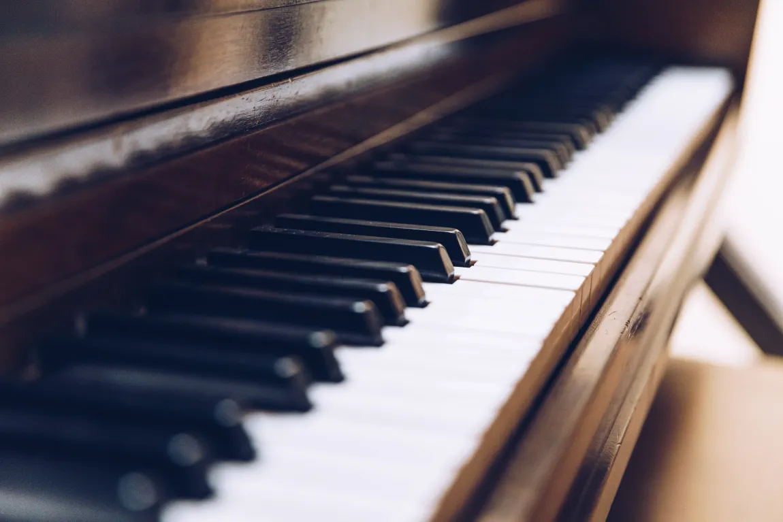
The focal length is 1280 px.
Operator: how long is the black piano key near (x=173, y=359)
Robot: That's around 0.079 meters.
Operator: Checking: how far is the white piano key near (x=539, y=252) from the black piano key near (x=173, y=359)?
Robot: Approximately 0.176 meters.
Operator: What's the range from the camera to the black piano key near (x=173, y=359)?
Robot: About 0.373 meters.
